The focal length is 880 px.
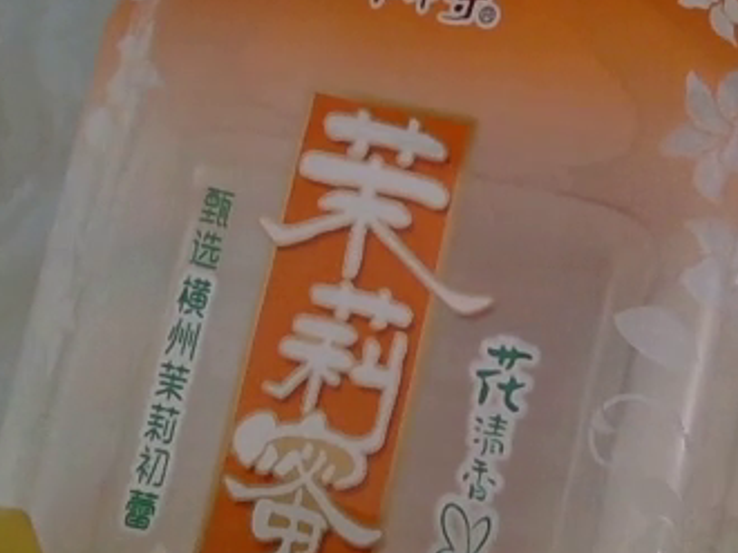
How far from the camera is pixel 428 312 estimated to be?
86mm

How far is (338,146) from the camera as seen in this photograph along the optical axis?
8.8 cm

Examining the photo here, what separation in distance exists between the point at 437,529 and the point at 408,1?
5.2 cm

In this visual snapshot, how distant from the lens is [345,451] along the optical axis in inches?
3.43

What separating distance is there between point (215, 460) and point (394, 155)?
0.114ft

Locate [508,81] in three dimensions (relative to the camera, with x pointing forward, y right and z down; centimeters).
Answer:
(8.6, 1.4, -1.9)

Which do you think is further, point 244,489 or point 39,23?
point 39,23

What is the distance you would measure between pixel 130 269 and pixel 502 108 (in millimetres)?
41

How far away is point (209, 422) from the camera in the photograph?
0.090 meters

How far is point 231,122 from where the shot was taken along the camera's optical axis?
0.091 metres

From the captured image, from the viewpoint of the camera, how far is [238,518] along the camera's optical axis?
8.9 centimetres

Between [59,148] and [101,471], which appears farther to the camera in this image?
[59,148]

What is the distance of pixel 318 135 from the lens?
0.290 ft

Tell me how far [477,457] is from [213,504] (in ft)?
0.087

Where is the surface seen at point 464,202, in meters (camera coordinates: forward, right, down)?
(0.086, 0.009, -0.007)

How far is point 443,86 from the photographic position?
8.6 centimetres

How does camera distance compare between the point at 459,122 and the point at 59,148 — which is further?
the point at 59,148

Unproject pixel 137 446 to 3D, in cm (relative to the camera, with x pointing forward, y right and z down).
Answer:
(9.3, -2.3, 1.7)

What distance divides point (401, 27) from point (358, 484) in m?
0.045

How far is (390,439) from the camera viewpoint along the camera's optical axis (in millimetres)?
86
